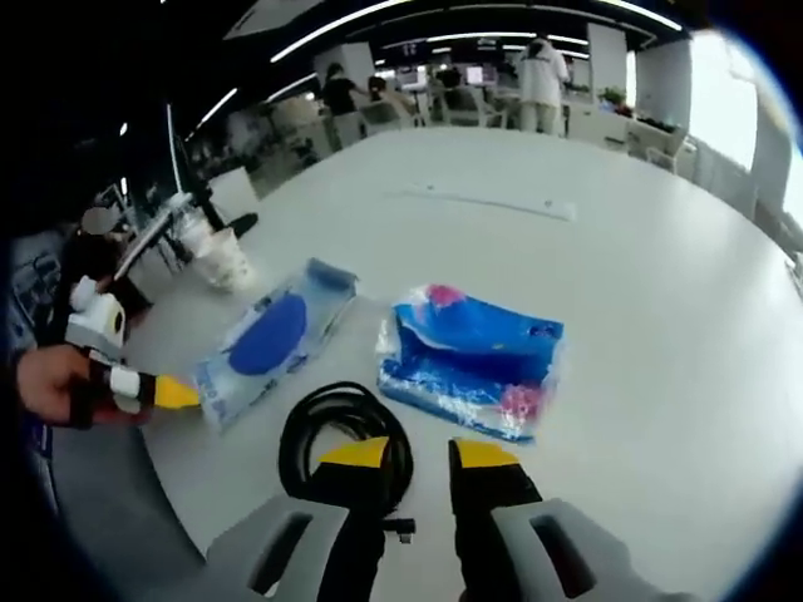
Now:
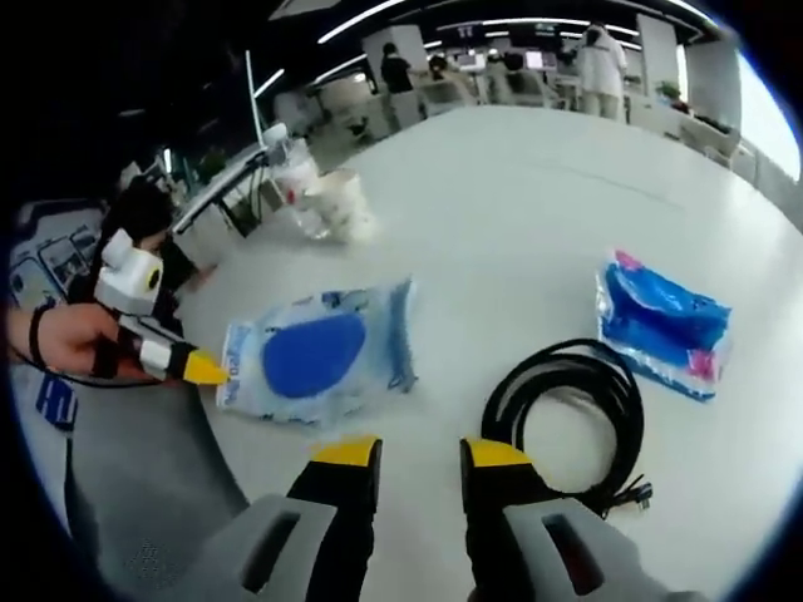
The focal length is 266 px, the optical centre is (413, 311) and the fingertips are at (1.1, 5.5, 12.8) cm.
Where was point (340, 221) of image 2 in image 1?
[222, 276]
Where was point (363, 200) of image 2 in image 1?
[241, 255]
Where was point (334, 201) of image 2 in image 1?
[216, 260]
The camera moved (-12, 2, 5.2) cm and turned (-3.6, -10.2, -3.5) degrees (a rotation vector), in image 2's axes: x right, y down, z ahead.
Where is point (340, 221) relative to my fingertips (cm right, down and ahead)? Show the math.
Same point in image 1: (222, 276)
Lens distortion: too large to triangulate
Depth ≈ 29.3 cm
Right of the camera ≈ -8.6 cm
Down from the camera ≈ -10.7 cm
From the fingertips = (right, down, depth) − fingertips = (-8.6, -10.7, 29.3) − (1.1, 5.5, 12.8) = (-9.7, -16.2, 16.5) cm
Would the fingertips close on that exact spot? no
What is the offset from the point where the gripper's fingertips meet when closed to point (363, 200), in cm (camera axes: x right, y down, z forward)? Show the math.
Same point in image 1: (241, 255)
Lens distortion: too large to triangulate
Depth ≈ 29.6 cm
Right of the camera ≈ -6.0 cm
Down from the camera ≈ -13.5 cm
From the fingertips = (right, down, depth) − fingertips = (-6.0, -13.5, 29.6) − (1.1, 5.5, 12.8) = (-7.1, -19.0, 16.8) cm
Would the fingertips close on that exact spot? no
